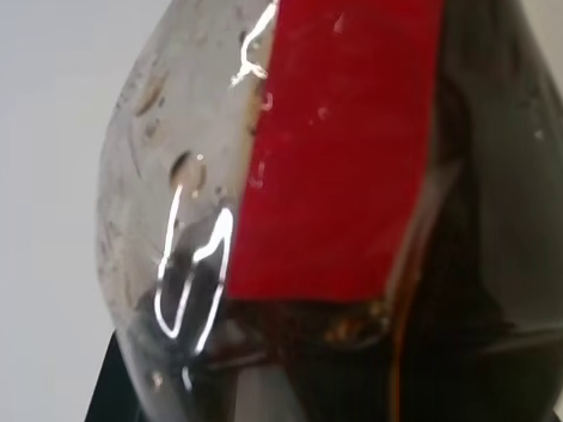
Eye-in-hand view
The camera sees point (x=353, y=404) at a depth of 6.2 cm.
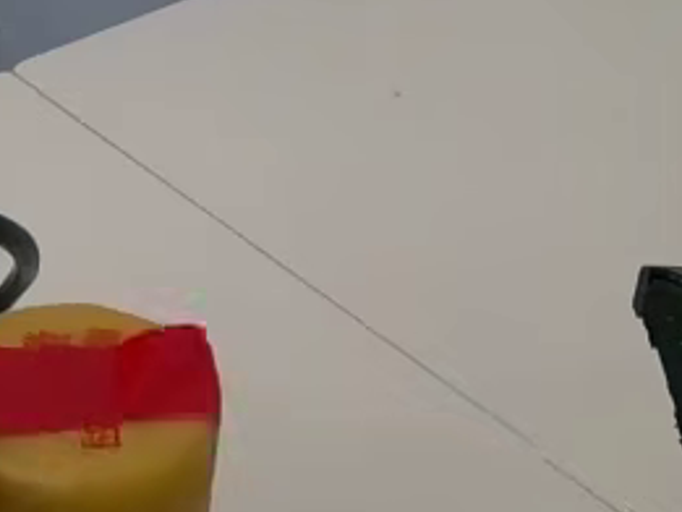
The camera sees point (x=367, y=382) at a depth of 39.2 cm.
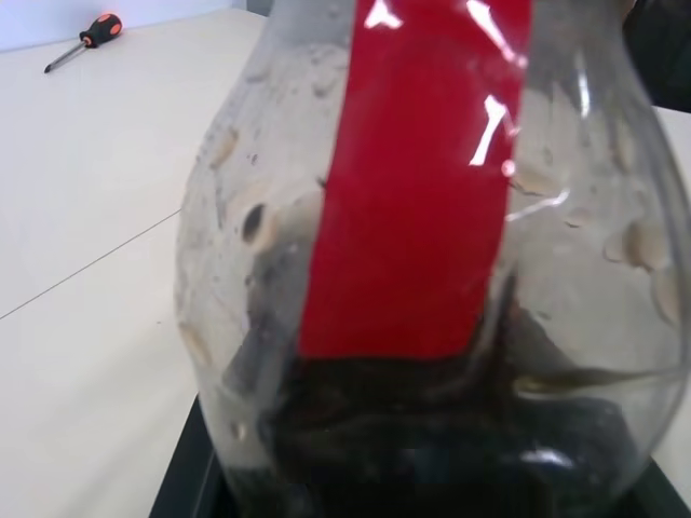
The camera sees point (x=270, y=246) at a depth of 15.7 cm.
